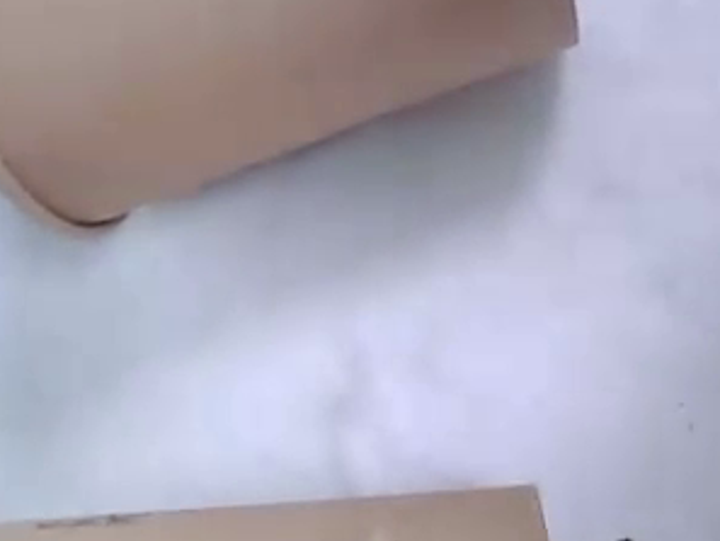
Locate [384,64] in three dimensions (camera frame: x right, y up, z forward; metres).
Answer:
(0.004, 0.029, 0.159)

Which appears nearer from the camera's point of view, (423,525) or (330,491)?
(423,525)

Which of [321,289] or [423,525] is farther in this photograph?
[321,289]

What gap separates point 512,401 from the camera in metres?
0.17

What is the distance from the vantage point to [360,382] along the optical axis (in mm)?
181

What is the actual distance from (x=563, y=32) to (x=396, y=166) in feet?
0.13

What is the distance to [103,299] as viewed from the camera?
20.3 centimetres

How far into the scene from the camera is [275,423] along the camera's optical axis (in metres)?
0.18

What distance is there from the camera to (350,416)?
180mm

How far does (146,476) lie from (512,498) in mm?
73

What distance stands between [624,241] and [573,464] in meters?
0.04

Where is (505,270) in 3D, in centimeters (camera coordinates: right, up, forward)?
(2.3, 0.0, 17.6)

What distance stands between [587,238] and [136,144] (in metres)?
0.07

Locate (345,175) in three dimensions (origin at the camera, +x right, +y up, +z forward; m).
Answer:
(-0.002, 0.016, 0.191)

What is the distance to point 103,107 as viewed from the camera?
6.15 inches

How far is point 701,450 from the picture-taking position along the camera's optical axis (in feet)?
0.52

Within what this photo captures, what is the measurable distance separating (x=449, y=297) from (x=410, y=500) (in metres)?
0.04

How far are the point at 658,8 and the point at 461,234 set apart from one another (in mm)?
47

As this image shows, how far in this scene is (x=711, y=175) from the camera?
0.548 feet

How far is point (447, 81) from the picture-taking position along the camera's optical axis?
0.17 metres
